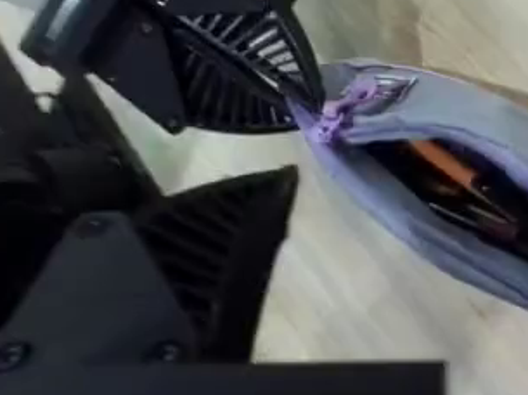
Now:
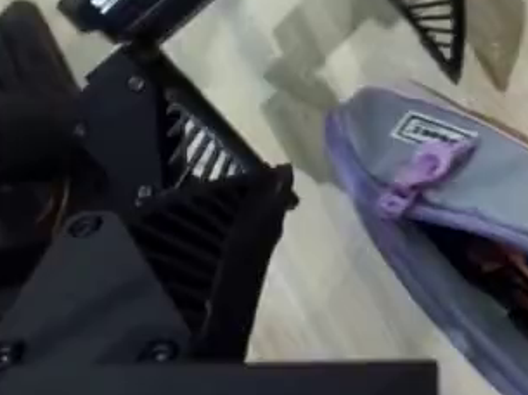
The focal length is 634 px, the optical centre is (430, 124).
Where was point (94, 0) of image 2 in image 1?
[42, 35]
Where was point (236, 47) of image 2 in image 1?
hidden
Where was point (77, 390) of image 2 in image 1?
on the gripper
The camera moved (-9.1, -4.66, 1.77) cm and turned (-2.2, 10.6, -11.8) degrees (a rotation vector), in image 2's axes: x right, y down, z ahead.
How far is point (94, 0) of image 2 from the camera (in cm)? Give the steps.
Match in image 1: (42, 35)
Lens distortion: small
Corrected for the turn = (42, 35) rotated by (2.2, -10.6, 11.8) degrees = (-111, -108)
Shift in x = -111 - 94 = -205 px
Pixels from centre = -111 - 430 = -541 px
Depth = (focal length * move right - pixels from centre * move ahead) / shift = (634 * (-9.1) - (-541) * 1.77) / (-205) = (-5769.4 - (-957.57)) / (-205) = -4811.83 / (-205) = 23.5 cm
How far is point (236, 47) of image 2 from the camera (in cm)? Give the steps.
Match in image 1: hidden, so can't triangulate
Depth ≈ 41.4 cm
